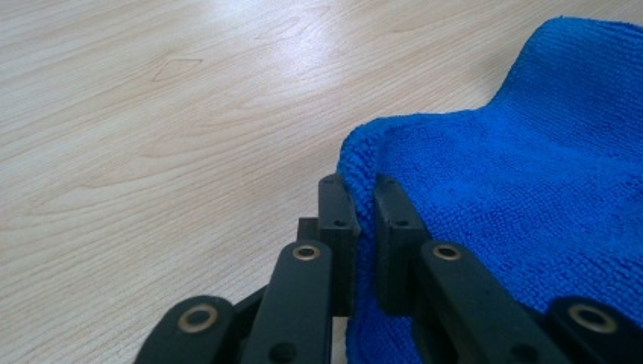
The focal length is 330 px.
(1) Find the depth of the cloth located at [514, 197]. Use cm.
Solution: roughly 13 centimeters
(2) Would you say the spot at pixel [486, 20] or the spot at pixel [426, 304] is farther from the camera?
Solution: the spot at pixel [486, 20]
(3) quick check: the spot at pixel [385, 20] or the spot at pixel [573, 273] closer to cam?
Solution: the spot at pixel [573, 273]
